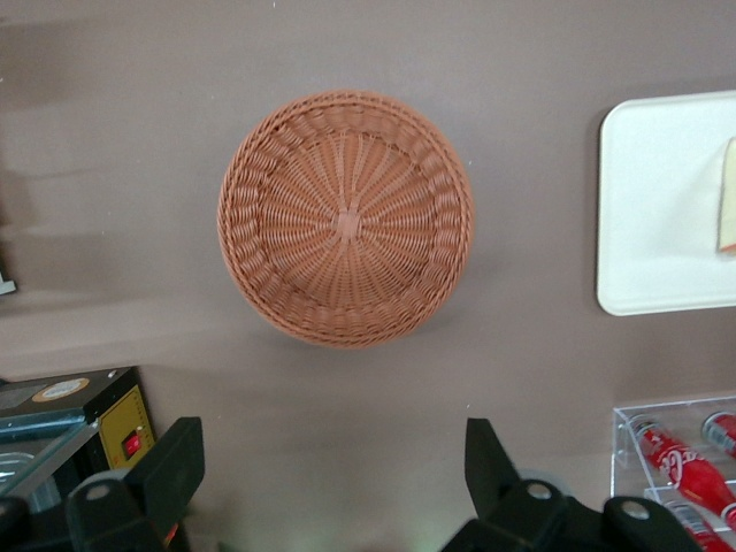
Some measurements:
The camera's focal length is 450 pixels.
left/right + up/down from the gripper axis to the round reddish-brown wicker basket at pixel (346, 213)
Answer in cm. Move 2 centimeters left and 7 centimeters up.
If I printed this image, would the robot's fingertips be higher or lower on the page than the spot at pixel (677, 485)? The robot's fingertips are higher in the image.
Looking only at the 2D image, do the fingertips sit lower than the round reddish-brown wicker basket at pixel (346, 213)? Yes.
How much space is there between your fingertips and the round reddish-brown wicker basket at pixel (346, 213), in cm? The gap is 41 centimeters.
